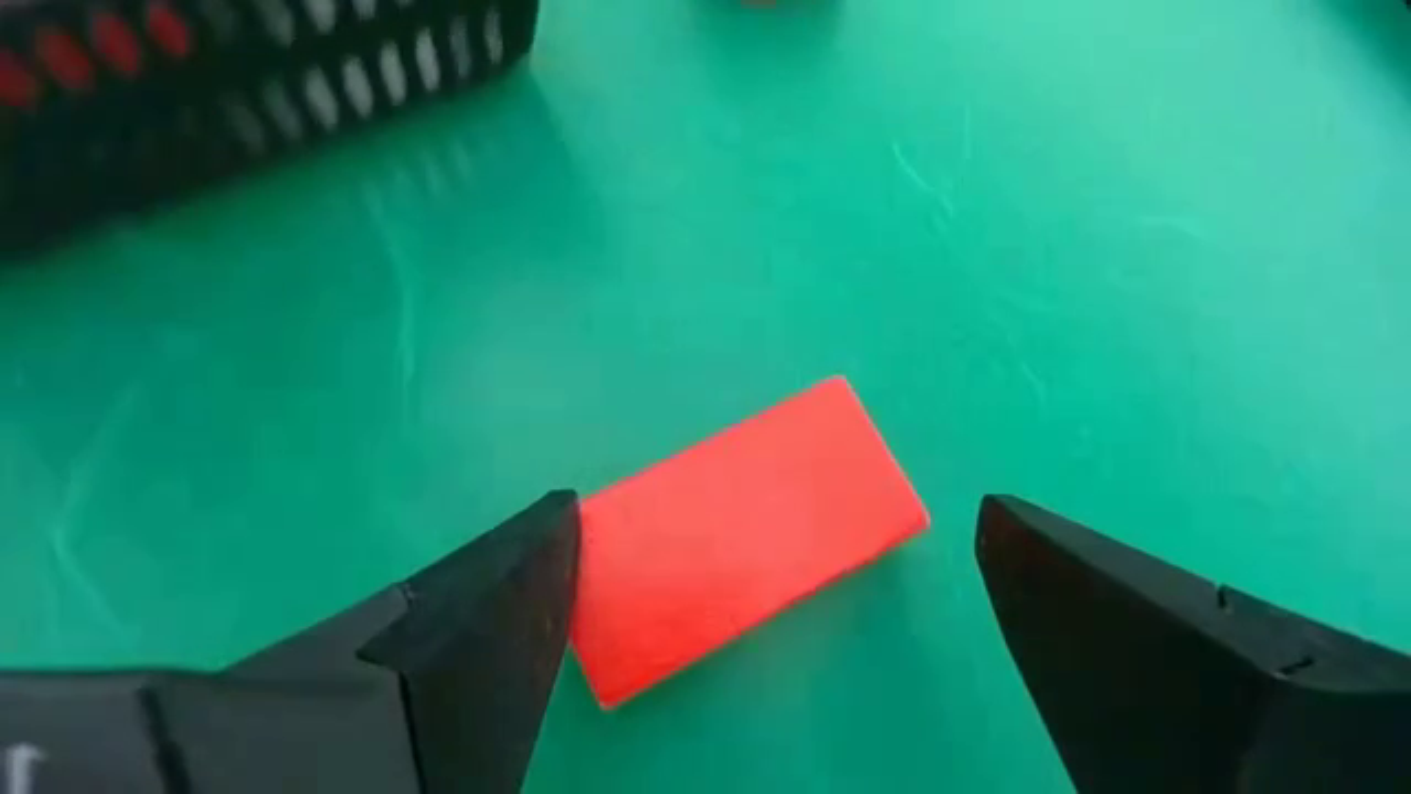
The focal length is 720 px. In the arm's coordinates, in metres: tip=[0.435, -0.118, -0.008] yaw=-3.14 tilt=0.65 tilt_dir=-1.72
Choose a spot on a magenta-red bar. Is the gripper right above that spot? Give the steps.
Magenta-red bar: at (739, 537)
Where the gripper would land: (777, 522)
Offset right in the image ≈ -0.006 m
Offset up in the image ≈ -0.003 m
Image right, in the arm's axes = (cos(yaw), sin(yaw)) = (cos(-3.14), sin(-3.14)) = (-1.000, -0.002)
Image up, in the arm's axes = (-sin(yaw), cos(yaw)) = (0.002, -1.000)
Move = offset right × image right + offset up × image up = -0.006 × (-1.000, -0.002) + (-0.003) × (0.002, -1.000) = (0.006, 0.003) m
Target = tip + move = (0.435, -0.118) + (0.006, 0.003) = (0.441, -0.115) m
Length of the move = √(0.006² + 0.003²) = 0.007 m
Lined up (within 0.02 m)? 0.007 < 0.02, so yes
